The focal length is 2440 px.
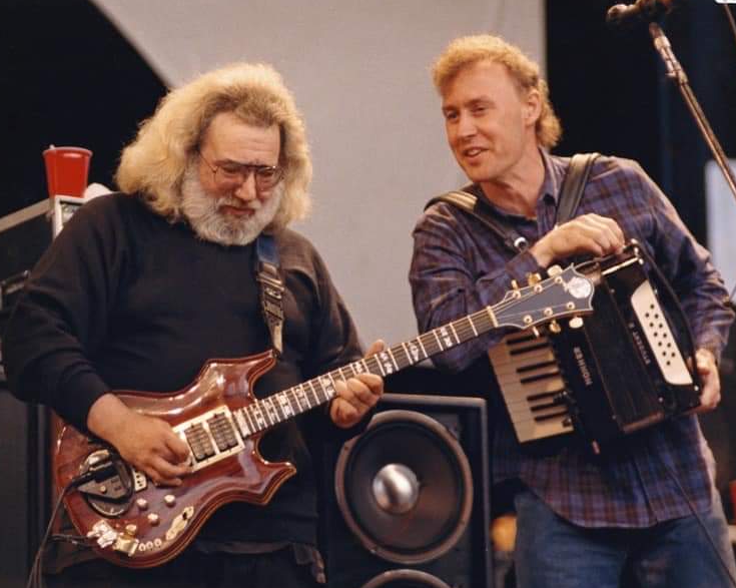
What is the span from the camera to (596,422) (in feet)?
16.9

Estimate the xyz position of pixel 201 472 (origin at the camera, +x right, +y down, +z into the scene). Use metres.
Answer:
(-0.35, 0.38, 5.18)

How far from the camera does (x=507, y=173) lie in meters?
5.74

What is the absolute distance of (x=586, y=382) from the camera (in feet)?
17.0

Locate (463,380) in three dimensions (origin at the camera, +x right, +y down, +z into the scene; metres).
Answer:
(0.30, 0.27, 7.63)

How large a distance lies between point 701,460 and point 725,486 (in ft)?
5.88

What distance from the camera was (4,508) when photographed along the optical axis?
19.9ft

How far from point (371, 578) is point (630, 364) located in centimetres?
131

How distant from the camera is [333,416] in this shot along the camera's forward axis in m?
5.53

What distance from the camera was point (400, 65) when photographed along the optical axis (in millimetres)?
7856

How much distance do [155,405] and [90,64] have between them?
2.57 metres

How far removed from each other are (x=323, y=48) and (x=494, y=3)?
65 centimetres

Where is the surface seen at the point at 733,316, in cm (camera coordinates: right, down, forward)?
(85, 5, 565)

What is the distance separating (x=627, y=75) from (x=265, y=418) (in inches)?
127

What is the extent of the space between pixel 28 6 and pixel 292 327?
92.8 inches

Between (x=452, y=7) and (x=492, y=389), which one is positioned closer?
(x=492, y=389)

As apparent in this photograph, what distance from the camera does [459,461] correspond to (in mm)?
6477

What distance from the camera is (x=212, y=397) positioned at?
524cm

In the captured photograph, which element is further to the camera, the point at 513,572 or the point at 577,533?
the point at 513,572

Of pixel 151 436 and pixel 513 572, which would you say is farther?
pixel 513 572

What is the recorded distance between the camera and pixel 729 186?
5.42 metres
